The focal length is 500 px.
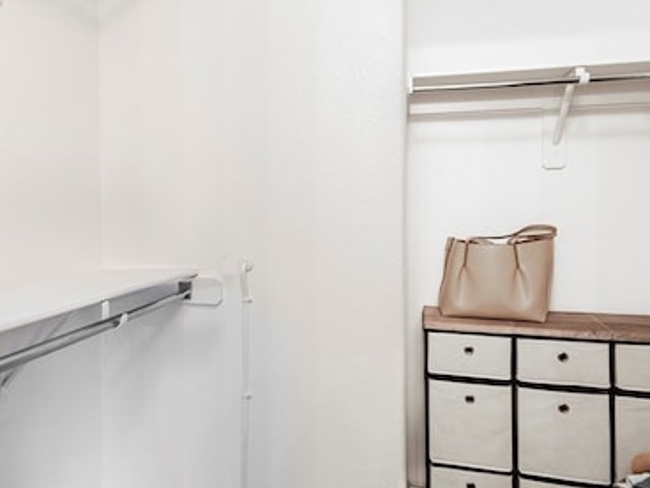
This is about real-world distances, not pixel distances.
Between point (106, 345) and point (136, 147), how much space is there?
667mm

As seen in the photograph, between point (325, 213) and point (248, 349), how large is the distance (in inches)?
19.3

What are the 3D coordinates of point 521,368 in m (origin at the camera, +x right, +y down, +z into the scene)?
(0.66, 0.42, 1.82)

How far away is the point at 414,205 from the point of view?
2.13 metres

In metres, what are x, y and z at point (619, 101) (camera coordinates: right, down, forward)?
(1.09, -0.54, 2.00)

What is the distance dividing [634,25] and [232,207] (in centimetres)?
165

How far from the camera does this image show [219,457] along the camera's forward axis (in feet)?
5.21

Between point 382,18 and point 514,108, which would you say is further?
point 514,108

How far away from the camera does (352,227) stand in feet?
5.00

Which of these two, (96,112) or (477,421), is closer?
(96,112)

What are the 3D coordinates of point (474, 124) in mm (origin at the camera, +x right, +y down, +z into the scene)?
(590, -485, 2087)

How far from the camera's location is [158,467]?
1.62 meters

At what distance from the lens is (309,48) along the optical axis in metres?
1.50

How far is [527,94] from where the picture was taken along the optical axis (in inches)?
80.1

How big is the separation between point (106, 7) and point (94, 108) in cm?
34

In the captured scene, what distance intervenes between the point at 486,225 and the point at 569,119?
0.51m

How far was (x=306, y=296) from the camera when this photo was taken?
1549 mm

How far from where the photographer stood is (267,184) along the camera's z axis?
1.54m

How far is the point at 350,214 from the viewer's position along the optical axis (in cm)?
152

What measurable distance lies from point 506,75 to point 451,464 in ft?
4.49

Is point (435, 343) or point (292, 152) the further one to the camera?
point (435, 343)
